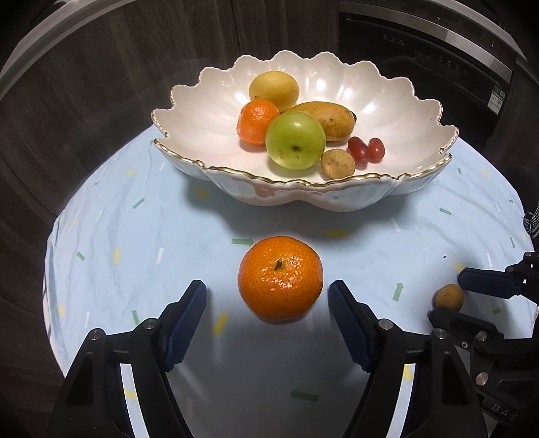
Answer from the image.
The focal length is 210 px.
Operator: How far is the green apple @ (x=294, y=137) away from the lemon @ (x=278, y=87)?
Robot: 3.8 in
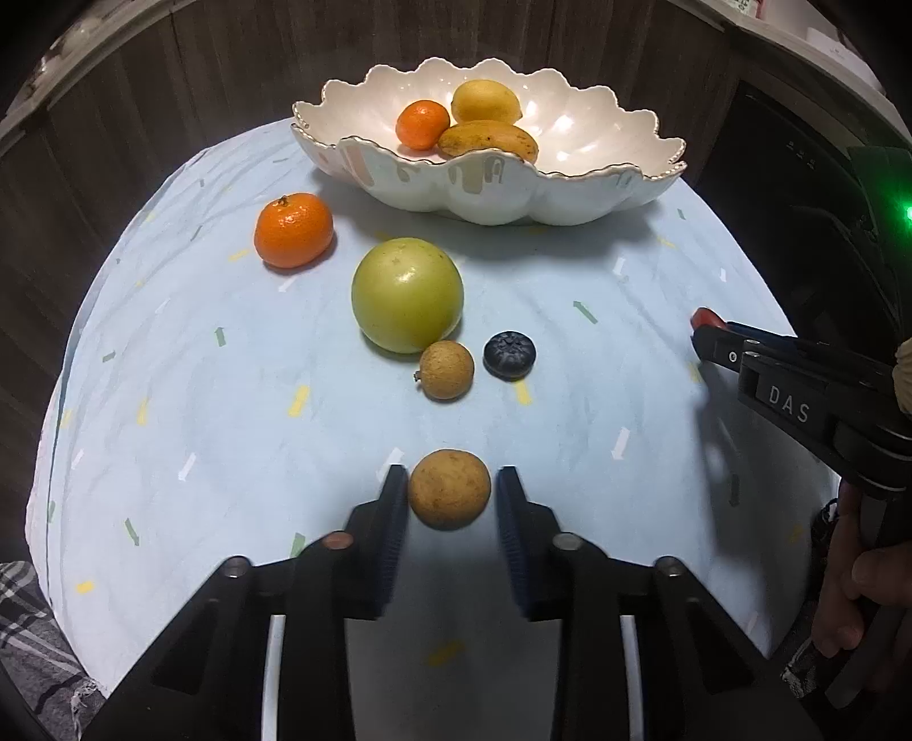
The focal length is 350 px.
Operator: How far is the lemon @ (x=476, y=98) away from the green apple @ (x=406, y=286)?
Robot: 8.9 in
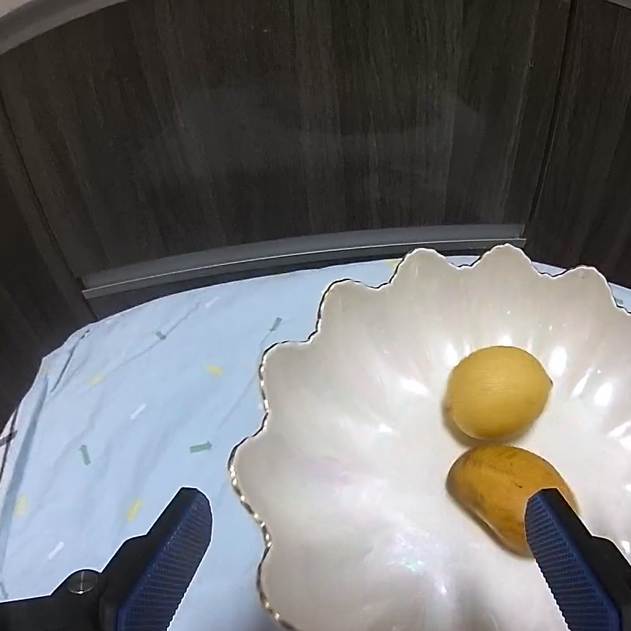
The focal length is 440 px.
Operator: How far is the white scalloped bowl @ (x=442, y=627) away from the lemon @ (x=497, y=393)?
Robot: 5.1 in
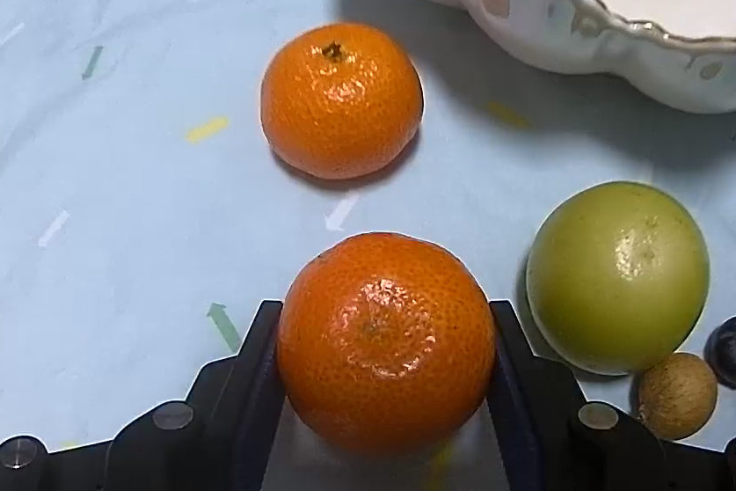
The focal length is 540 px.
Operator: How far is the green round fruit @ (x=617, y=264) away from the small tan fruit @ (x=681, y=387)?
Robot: 1.6 in
